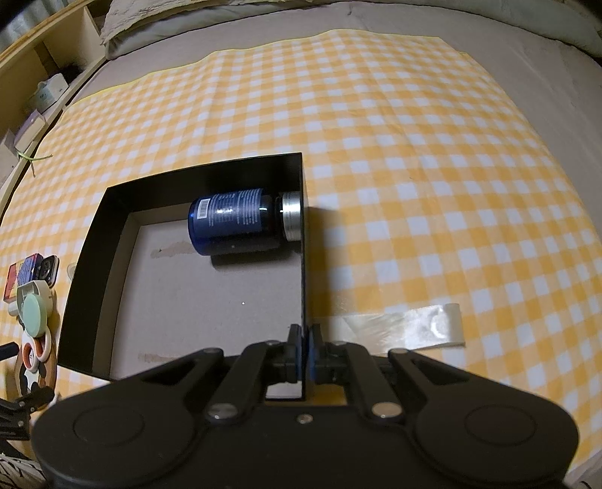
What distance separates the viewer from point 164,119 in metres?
0.379

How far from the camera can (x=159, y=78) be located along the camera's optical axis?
45.0 centimetres

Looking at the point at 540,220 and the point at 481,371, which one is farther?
the point at 540,220

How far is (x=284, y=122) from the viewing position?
1.067ft

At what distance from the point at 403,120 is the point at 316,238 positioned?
7.94 inches

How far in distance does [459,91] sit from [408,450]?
473 millimetres

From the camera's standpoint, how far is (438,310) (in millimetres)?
204

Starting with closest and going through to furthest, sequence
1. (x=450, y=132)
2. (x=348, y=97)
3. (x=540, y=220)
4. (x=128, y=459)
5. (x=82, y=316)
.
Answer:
(x=128, y=459)
(x=82, y=316)
(x=540, y=220)
(x=450, y=132)
(x=348, y=97)

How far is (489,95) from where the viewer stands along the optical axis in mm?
331

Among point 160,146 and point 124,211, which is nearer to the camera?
point 124,211

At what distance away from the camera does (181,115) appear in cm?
37.4

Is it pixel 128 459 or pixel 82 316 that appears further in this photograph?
pixel 82 316

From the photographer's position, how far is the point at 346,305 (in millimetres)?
217

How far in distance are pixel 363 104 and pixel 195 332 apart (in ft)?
1.094

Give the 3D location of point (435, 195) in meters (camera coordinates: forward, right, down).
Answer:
(0.253, 0.127, -0.065)

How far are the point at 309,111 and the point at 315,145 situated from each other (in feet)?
0.233

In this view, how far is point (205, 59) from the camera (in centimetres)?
45.5

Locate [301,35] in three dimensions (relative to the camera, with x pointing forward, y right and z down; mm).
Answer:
(469, -13, -496)

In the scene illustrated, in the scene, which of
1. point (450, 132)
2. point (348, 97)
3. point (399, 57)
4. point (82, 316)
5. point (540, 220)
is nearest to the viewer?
point (82, 316)

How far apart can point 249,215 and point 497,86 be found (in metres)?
0.499

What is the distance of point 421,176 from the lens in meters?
0.265

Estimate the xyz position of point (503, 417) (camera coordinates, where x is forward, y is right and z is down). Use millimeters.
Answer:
(45, 45, 36)

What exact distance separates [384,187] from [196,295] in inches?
8.05
